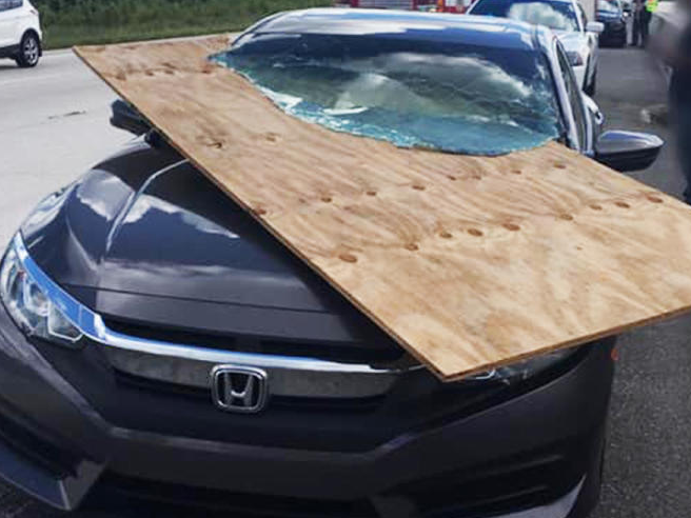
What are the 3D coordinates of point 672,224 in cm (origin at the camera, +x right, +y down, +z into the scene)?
(115, -12, 399)

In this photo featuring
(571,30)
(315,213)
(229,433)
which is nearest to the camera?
(229,433)

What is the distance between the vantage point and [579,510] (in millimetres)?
3340

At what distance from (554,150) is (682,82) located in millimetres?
3655

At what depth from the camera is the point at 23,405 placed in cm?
335

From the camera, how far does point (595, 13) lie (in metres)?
36.3

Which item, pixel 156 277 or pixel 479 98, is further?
pixel 479 98

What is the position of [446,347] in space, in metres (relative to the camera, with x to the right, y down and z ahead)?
(0.26, 0.23, 2.91)

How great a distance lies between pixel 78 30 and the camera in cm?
3869

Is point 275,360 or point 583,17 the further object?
point 583,17

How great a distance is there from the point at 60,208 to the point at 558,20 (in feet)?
49.1

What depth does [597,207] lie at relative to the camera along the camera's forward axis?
163 inches

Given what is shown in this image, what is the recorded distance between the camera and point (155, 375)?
319 centimetres

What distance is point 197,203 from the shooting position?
391 centimetres

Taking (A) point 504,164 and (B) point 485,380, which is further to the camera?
(A) point 504,164

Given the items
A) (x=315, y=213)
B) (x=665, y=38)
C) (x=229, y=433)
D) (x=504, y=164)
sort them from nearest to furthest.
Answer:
(x=229, y=433) < (x=315, y=213) < (x=504, y=164) < (x=665, y=38)

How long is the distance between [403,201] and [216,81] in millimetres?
1587

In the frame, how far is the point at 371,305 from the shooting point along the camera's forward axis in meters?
3.08

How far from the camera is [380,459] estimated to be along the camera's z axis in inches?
120

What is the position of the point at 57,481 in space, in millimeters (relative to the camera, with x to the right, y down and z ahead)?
(-809, 627, 3271)

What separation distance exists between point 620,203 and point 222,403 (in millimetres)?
1846

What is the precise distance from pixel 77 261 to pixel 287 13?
125 inches

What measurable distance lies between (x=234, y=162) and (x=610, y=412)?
6.45 ft
